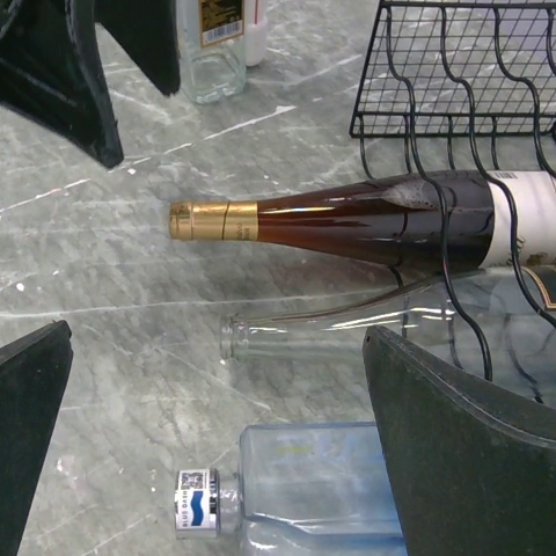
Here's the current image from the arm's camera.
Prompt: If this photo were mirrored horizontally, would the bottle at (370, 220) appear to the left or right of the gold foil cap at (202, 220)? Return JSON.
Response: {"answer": "left"}

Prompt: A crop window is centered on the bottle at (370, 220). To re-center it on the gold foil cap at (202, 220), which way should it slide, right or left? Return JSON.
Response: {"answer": "left"}

